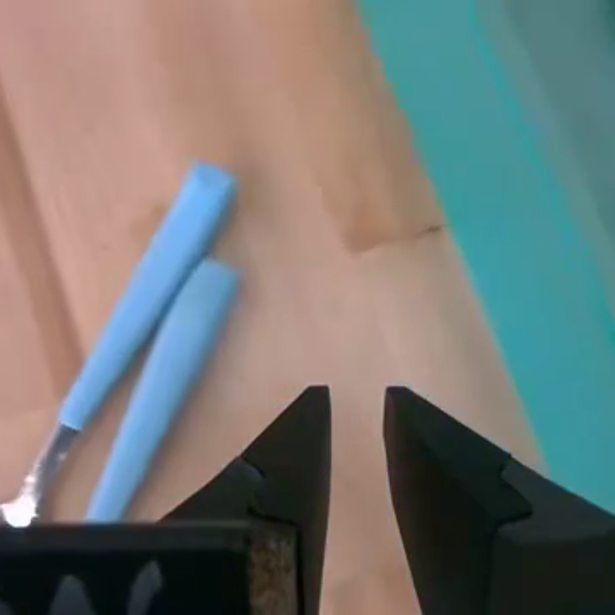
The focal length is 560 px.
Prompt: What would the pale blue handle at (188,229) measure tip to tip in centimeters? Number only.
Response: 8.7

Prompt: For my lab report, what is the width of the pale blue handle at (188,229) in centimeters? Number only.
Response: 1.3

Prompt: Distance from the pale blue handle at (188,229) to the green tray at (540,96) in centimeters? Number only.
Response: 13.1

